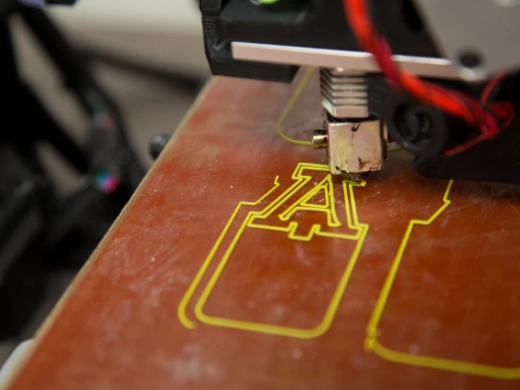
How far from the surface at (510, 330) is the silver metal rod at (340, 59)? 12.1 centimetres
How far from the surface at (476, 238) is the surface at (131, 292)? 14.1 centimetres
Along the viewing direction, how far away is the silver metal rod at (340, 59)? 35.4 centimetres
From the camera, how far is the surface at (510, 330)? 33.2 centimetres
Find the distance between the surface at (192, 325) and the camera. 34.4 centimetres
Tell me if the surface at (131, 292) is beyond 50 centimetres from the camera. nope
